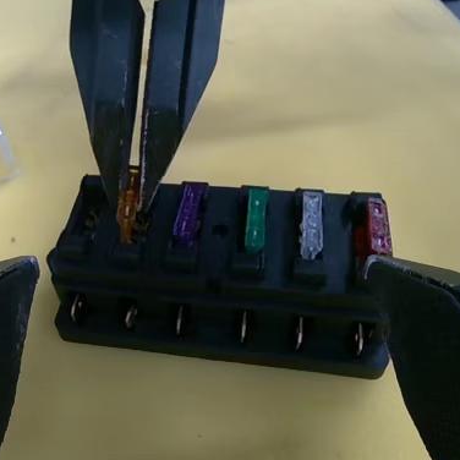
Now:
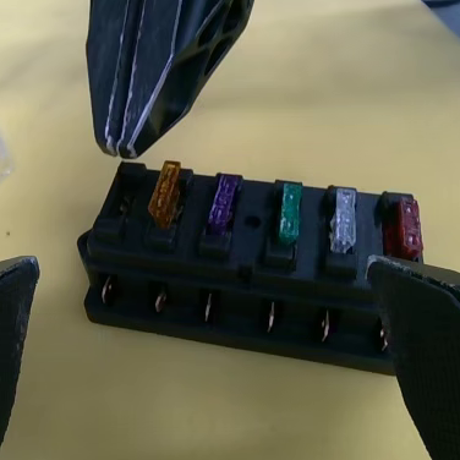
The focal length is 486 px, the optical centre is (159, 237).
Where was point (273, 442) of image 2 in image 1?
[256, 445]
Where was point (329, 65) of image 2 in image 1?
[325, 65]
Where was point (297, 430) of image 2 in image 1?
[281, 433]
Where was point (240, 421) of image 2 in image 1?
[224, 424]
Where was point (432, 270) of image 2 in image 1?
on the gripper
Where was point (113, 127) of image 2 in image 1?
moved
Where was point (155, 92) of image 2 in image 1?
moved
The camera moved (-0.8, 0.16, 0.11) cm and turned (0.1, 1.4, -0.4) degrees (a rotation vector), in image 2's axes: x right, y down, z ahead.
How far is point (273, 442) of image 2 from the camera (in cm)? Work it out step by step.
Match in image 1: (256, 445)
Lens distortion: small
Without the rotation = (256, 445) rotated by (-0.1, -1.4, 0.4) degrees = (242, 446)
Shift in x = 242 − 273 = -31 px
Pixels from centre = 242 − 159 = 83 px
Depth = (focal length × move right − pixels from centre × move ahead) ÷ shift = (486 × (-0.8) − 83 × 0.11) ÷ (-31) = (-388.8 − 9.13) ÷ (-31) = -397.93 ÷ (-31) = 12.8 cm
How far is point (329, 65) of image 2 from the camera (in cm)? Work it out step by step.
Match in image 1: (325, 65)
Lens distortion: small
Without the rotation = (325, 65) rotated by (-0.1, -1.4, 0.4) degrees = (313, 68)
Shift in x = 313 − 329 = -16 px
Pixels from centre = 313 − 159 = 154 px
Depth = (focal length × move right − pixels from centre × move ahead) ÷ shift = (486 × (-0.8) − 154 × 0.11) ÷ (-16) = (-388.8 − 16.94) ÷ (-16) = -405.74 ÷ (-16) = 25.4 cm
